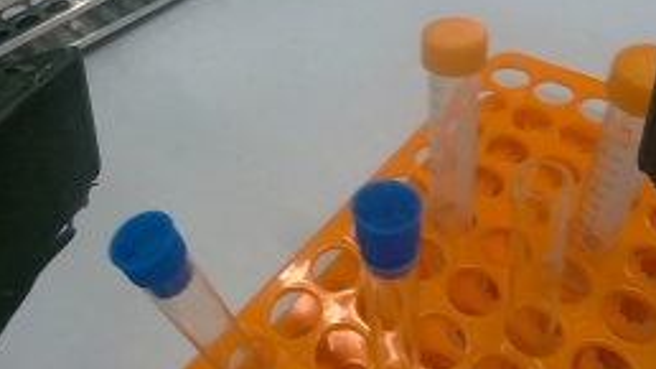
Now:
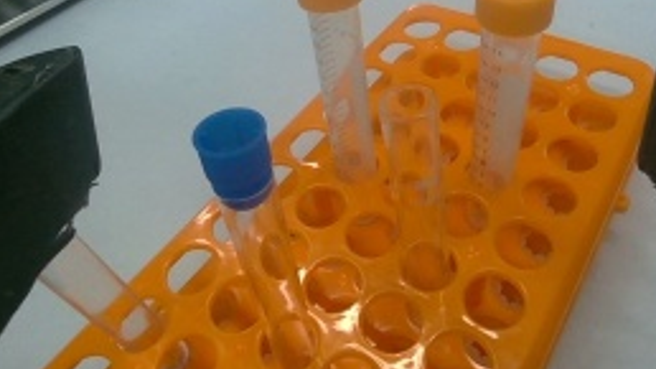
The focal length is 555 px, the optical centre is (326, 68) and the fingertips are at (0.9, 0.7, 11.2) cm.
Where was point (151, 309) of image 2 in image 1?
[255, 347]
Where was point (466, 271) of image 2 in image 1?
[573, 339]
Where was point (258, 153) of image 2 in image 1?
[412, 229]
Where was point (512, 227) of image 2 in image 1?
[615, 296]
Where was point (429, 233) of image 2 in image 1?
[541, 300]
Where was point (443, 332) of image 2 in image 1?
out of view
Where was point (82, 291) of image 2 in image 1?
[195, 322]
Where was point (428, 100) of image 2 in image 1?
[565, 180]
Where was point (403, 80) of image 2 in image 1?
[494, 132]
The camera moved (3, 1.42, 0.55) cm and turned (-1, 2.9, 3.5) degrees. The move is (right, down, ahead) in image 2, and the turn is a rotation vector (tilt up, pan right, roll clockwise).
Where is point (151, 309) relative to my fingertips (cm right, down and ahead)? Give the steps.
Match in image 1: (255, 347)
Lens distortion: small
Corrected for the turn = (255, 347) rotated by (1, -2.9, -3.5) degrees = (244, 342)
Disparity in x = 244 − 151 = 93 px
Pixels from centre = 244 − 326 = -82 px
Depth = (focal length × move right − pixels from centre × move ahead) / disparity = (555 × 3 − (-82) × 0.55) / 93 = (1665 − (-45.1)) / 93 = 1710.1 / 93 = 18.4 cm
Right of the camera = (x − centre x) × depth / focal length = (151 − 326) × 18.4 / 555 = -5.8 cm
Down from the camera = (y − centre y) × depth / focal length = (309 − 68) × 18.4 / 555 = 8.0 cm
Offset = (right, down, depth) − fingertips = (-5.8, 8.0, 18.4) − (0.9, 0.7, 11.2) = (-6.7, 7.3, 7.2) cm
Between the fingers? no
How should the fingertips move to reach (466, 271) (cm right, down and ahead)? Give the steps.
Match in image 1: (573, 339)
Lens distortion: small
Corrected for the turn = (573, 339) rotated by (1, -2.9, -3.5) degrees = (553, 307)
Disparity in x = 553 − 466 = 87 px
Pixels from centre = 553 − 326 = 227 px
Depth = (focal length × move right − pixels from centre × move ahead) / disparity = (555 × 3 − 227 × 0.55) / 87 = (1665 − 124.85) / 87 = 1540.15 / 87 = 17.7 cm
Right of the camera = (x − centre x) × depth / focal length = (466 − 326) × 17.7 / 555 = 4.5 cm
Down from the camera = (y − centre y) × depth / focal length = (271 − 68) × 17.7 / 555 = 6.5 cm
Offset = (right, down, depth) − fingertips = (4.5, 6.5, 17.7) − (0.9, 0.7, 11.2) = (3.6, 5.8, 6.5) cm
Between the fingers? no
